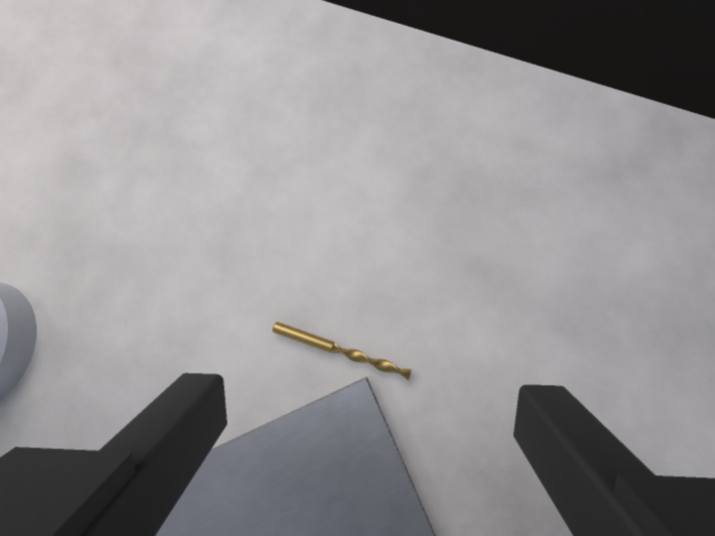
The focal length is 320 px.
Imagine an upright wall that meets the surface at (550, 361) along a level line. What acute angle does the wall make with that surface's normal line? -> about 0°
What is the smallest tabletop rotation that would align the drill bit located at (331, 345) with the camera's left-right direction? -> about 19°
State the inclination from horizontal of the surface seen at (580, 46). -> about 90°
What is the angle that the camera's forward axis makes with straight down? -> about 14°
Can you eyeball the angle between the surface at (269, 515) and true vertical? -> about 90°
